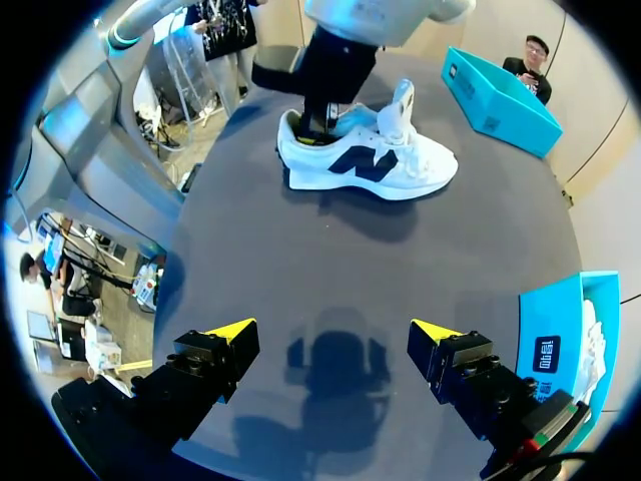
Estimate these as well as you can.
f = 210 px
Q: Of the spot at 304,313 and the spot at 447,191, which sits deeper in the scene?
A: Out of the spot at 304,313 and the spot at 447,191, the one further from the camera is the spot at 447,191.
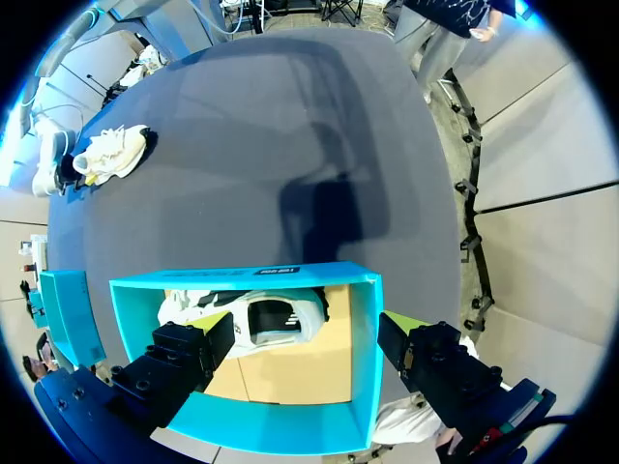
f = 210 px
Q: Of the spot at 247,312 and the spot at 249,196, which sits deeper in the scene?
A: Out of the spot at 247,312 and the spot at 249,196, the one further from the camera is the spot at 249,196.
